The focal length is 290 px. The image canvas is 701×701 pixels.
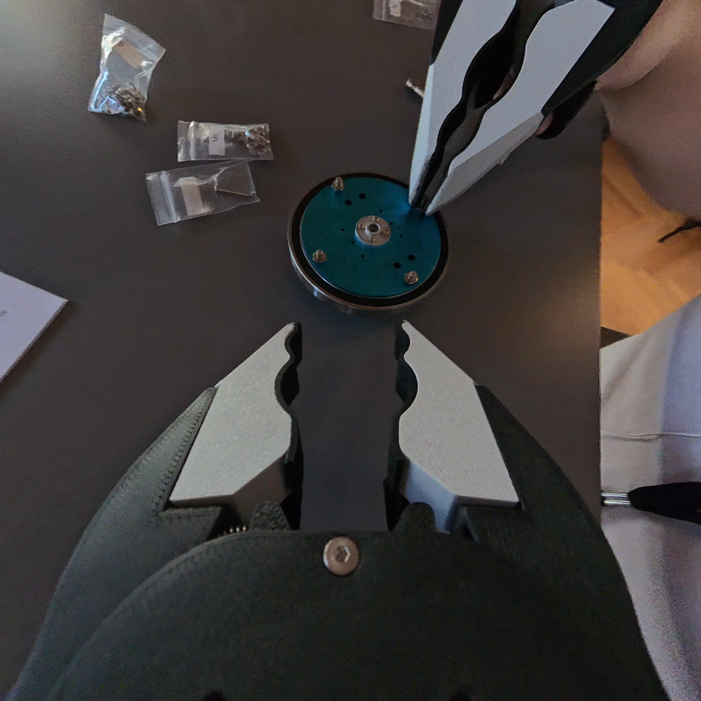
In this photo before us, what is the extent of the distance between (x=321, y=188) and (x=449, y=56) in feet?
0.289

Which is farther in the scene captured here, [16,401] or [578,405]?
[578,405]

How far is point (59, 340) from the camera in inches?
6.15

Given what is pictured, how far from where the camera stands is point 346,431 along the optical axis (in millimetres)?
159

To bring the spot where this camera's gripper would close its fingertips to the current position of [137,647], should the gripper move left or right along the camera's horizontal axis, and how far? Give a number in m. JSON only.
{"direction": "left", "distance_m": 0.029}

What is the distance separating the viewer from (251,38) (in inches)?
9.62

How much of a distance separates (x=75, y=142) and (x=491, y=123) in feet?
0.848

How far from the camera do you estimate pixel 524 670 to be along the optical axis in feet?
0.127

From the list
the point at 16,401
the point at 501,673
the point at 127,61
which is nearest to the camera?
the point at 501,673

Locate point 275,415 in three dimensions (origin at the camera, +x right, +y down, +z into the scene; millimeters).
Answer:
(-21, 18, 82)

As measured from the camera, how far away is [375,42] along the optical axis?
0.260m

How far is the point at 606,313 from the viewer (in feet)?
5.325

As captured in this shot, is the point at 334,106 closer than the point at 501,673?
No

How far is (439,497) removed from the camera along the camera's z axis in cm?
6.4

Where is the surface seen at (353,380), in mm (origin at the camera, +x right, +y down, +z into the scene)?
(2, 17, 168)

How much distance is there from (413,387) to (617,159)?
2992 mm

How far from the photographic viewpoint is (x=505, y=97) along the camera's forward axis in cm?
14.1

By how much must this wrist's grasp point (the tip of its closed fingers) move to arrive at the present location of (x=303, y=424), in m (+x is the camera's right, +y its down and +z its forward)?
(-0.024, 0.054, 0.005)

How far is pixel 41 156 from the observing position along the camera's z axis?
0.621ft

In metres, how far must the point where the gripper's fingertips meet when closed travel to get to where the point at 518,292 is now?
0.125

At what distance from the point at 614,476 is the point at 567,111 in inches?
9.27

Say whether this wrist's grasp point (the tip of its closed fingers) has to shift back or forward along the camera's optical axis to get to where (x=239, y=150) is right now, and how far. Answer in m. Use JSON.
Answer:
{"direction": "forward", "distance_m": 0.053}

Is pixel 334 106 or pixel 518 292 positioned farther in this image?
pixel 334 106

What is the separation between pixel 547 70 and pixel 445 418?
0.550 feet

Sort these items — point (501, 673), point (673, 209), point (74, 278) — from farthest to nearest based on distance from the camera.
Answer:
point (673, 209), point (74, 278), point (501, 673)

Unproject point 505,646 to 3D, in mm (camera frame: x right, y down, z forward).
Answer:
(21, 41, 41)

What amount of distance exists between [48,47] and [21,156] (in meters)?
0.106
